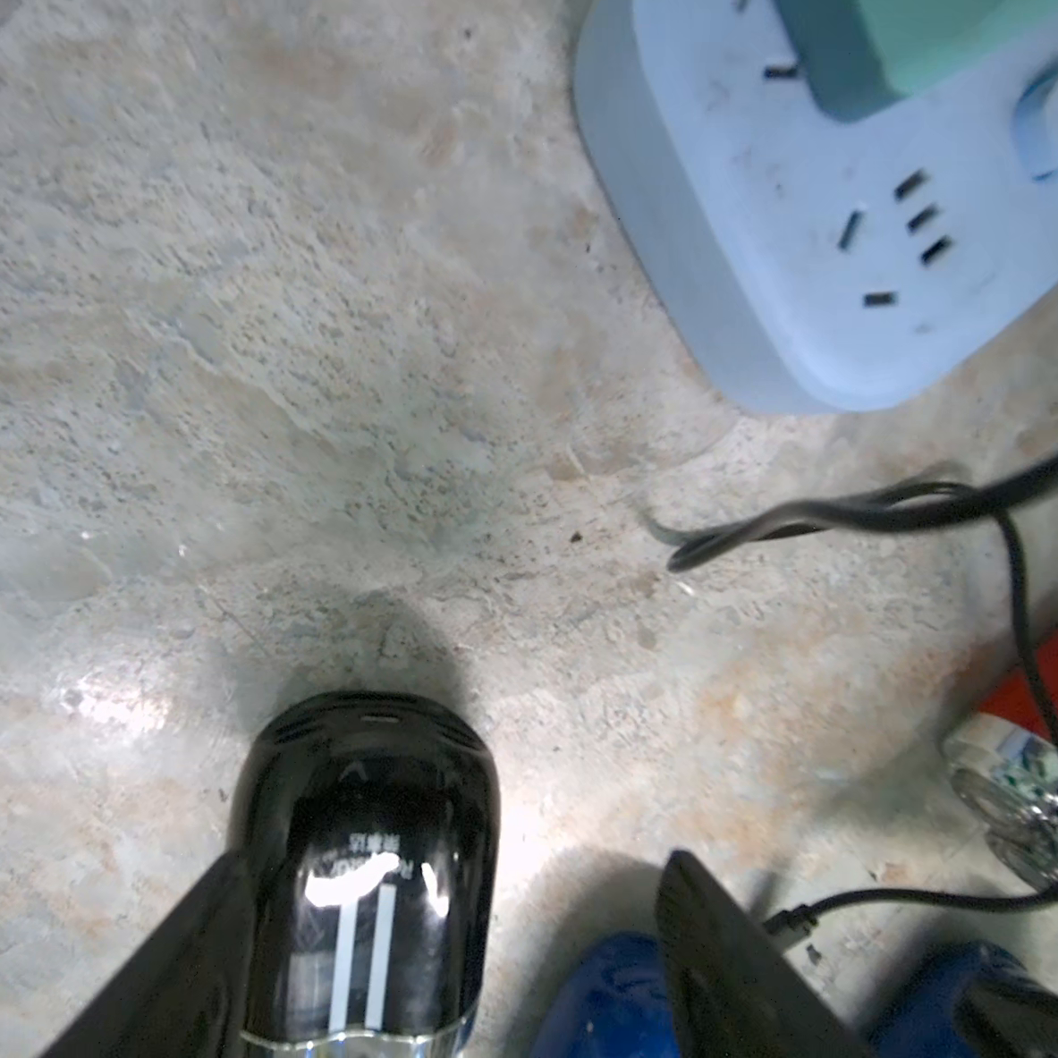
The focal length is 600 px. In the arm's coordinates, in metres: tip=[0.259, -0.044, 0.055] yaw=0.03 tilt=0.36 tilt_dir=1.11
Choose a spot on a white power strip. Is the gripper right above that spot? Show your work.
White power strip: pixel (843, 250)
Where the gripper would land: (436, 804)
Error right in the image ~ 0.075 m
Error up in the image ~ 0.094 m
Image right, in the arm's axes = (cos(yaw), sin(yaw)) = (cos(0.03), sin(0.03)) = (1.000, 0.030)
Image up, in the arm's axes = (-sin(yaw), cos(yaw)) = (-0.030, 1.000)
Move = error right * image right + error up * image up = 0.075 * (1.000, 0.030) + 0.094 * (-0.030, 1.000) = (0.072, 0.096) m
Target = tip + move = (0.259, -0.044) + (0.072, 0.096) = (0.331, 0.052) m
Distance to move = sqrt(0.072**2 + 0.096**2) = 0.120 m
Lined up (within 0.02 m)? 0.120 >= 0.02, so no
